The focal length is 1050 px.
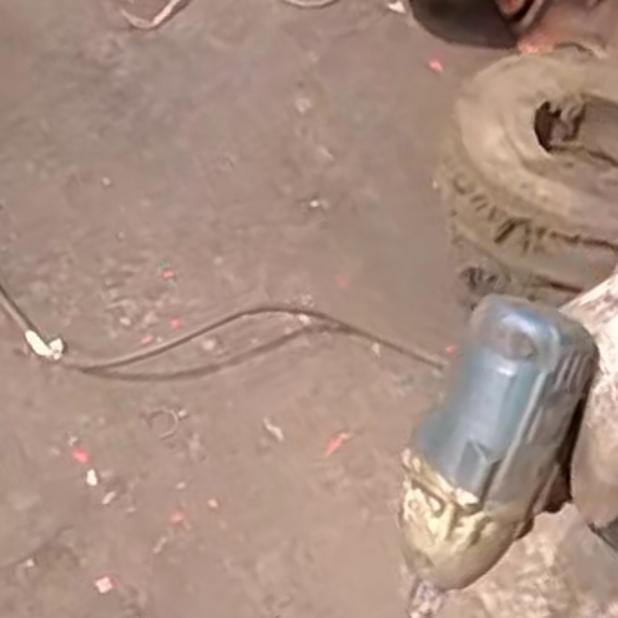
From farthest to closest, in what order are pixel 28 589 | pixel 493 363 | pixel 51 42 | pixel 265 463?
pixel 51 42 > pixel 265 463 > pixel 28 589 > pixel 493 363

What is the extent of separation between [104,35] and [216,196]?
285 millimetres

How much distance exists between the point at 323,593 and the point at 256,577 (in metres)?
0.052

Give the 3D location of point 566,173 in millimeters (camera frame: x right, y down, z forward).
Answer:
(218, -115, 889)

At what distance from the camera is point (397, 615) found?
0.796 metres

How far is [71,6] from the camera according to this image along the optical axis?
121.6 cm

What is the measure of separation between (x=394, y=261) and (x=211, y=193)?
0.640 feet

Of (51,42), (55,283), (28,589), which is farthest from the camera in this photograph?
(51,42)

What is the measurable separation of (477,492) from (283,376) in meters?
0.468

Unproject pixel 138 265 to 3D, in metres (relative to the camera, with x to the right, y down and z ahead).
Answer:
(-0.159, -0.041, 0.978)

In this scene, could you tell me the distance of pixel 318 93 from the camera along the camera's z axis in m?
1.140

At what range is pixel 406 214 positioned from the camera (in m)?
1.066

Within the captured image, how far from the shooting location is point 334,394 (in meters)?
0.910

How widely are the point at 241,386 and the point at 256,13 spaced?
0.527 metres

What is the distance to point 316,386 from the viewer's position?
3.001 feet

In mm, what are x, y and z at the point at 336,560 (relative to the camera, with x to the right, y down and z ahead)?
(21, 192, 817)

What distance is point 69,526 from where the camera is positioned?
81.4 centimetres

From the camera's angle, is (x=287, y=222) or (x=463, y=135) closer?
(x=463, y=135)

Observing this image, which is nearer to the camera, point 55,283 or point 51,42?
point 55,283

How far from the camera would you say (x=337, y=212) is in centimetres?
105.6

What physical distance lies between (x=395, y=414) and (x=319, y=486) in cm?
9.5

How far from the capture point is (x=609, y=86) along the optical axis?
0.972 m

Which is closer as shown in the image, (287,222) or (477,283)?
(477,283)
